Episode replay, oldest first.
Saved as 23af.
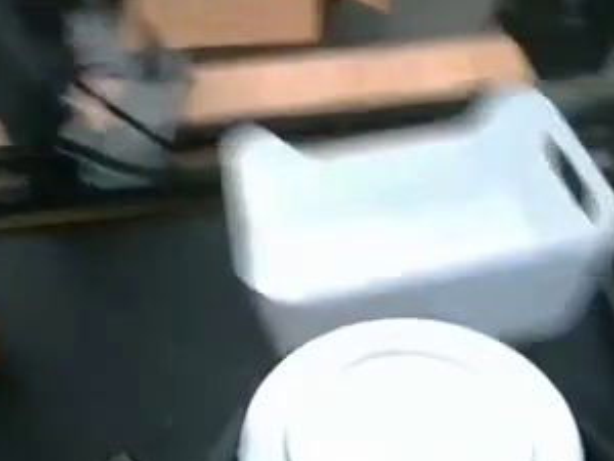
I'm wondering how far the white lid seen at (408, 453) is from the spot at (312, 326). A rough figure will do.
approx. 250 mm
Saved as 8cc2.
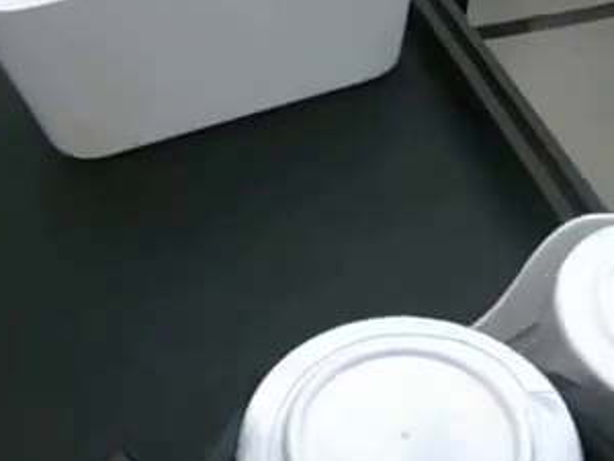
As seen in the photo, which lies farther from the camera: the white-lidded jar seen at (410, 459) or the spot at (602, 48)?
the spot at (602, 48)
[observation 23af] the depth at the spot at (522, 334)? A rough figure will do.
approx. 359 mm
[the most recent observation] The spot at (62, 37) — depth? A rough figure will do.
approx. 266 mm
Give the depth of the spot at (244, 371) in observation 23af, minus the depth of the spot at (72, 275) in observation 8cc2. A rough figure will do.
116 mm
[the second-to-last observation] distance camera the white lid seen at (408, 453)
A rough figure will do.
approx. 80 mm
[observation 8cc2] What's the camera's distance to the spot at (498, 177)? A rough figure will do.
approx. 295 mm
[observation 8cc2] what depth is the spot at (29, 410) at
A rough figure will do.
approx. 237 mm
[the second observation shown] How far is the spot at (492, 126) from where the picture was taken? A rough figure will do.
approx. 301 mm
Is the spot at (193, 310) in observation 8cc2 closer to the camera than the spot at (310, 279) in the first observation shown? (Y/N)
Y
